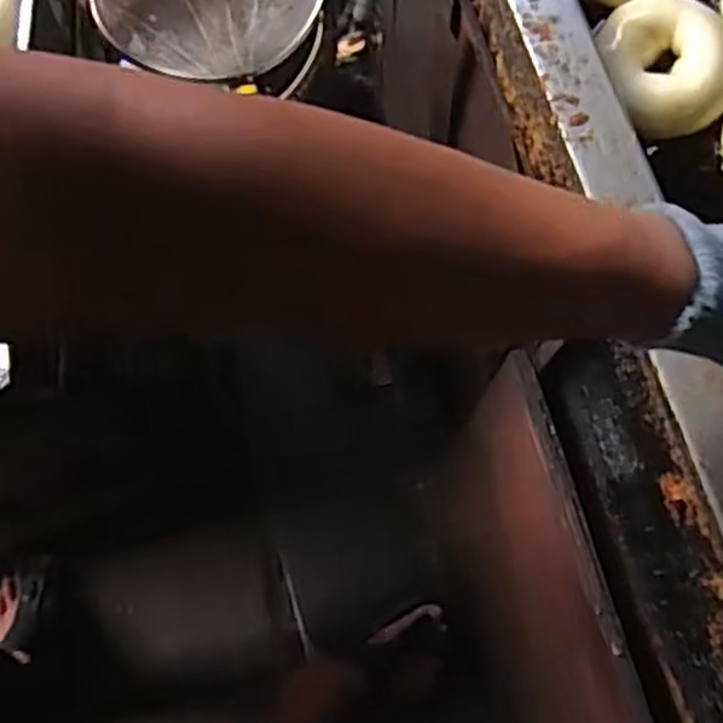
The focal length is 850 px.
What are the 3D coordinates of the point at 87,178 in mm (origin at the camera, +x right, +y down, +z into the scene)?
(-74, -51, 236)

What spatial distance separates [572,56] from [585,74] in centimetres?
1.4

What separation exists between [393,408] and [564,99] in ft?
2.545

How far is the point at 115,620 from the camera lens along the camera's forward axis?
124.8 cm

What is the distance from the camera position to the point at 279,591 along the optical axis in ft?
4.014

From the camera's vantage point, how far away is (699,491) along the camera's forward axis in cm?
43.1

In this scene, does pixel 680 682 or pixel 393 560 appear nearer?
pixel 680 682

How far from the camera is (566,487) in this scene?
657 millimetres

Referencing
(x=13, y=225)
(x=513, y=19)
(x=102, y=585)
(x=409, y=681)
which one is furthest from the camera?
(x=102, y=585)

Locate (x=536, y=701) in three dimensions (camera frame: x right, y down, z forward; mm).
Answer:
(222, 419, 1102)

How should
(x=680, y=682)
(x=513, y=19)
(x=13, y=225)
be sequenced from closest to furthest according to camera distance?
(x=13, y=225)
(x=513, y=19)
(x=680, y=682)

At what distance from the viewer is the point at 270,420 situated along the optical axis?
125.1 centimetres

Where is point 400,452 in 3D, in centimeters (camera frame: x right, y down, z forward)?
(5.9, 12.3, 120.6)

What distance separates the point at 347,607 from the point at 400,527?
0.403 ft

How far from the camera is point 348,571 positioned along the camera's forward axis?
1.201m

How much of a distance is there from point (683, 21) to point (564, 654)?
82.3 cm

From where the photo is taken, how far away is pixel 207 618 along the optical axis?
123.2cm

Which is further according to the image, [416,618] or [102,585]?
[102,585]

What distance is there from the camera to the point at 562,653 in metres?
1.085

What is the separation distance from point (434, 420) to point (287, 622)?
0.333 metres

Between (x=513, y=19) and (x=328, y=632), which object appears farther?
(x=328, y=632)

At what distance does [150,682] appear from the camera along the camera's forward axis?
1.216 meters

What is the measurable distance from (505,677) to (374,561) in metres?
0.222
